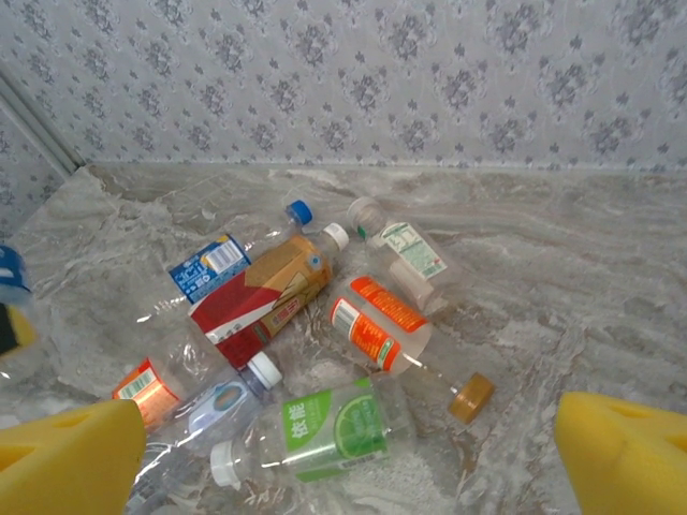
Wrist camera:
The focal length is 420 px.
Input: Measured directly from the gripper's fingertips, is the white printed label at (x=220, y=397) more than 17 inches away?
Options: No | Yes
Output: No
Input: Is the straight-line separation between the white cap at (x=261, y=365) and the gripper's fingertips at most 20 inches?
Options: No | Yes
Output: Yes
